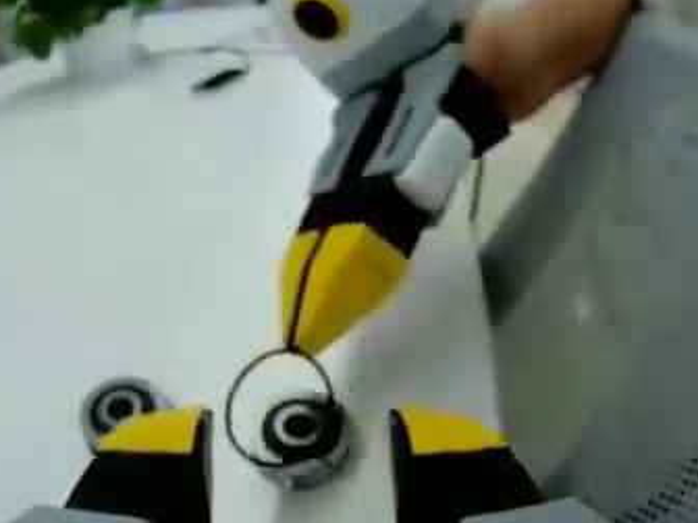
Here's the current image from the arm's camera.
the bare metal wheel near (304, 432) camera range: 16.6 centimeters.
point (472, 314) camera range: 25.2 centimeters.
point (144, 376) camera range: 20.1 centimeters.
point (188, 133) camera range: 45.0 centimeters.
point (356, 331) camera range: 23.9 centimeters.
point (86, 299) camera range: 23.8 centimeters.
